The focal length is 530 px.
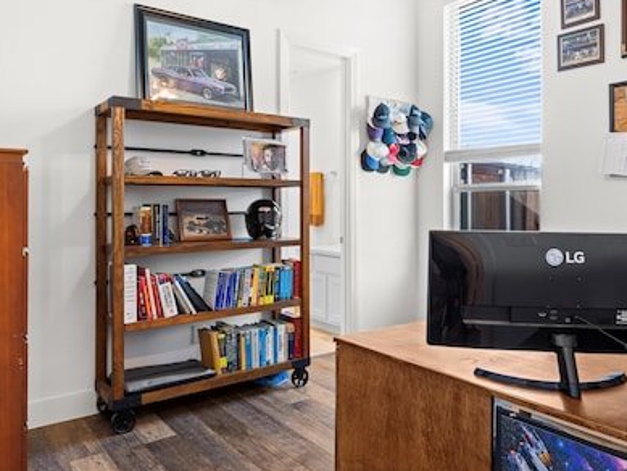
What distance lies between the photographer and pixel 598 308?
4.41 ft

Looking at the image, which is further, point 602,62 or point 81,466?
point 602,62

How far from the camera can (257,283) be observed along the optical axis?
3.41 m

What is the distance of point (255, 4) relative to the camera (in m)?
3.68

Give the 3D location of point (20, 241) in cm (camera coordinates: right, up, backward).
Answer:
(-114, -2, -205)

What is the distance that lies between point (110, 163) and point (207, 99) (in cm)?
77

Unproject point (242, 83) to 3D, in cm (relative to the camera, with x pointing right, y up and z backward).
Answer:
(-49, 105, -357)

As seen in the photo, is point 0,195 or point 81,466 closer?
point 0,195

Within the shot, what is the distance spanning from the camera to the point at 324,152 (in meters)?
5.29

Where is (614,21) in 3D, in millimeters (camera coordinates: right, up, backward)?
(1968, 1399, -3411)

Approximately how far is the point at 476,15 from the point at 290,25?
1.63 metres

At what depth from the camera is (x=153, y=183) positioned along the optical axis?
2.90 m

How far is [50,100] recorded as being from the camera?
2.92 m

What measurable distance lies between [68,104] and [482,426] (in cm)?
273

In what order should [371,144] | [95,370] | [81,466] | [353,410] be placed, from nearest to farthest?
[353,410]
[81,466]
[95,370]
[371,144]

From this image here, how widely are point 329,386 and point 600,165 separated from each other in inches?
91.6

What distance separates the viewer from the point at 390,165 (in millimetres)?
4554

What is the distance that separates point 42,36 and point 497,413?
2.95 m

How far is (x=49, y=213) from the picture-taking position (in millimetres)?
2926

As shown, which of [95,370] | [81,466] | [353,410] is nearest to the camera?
[353,410]

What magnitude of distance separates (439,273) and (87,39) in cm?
261

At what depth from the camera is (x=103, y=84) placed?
3095 millimetres

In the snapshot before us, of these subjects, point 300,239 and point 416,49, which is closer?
point 300,239
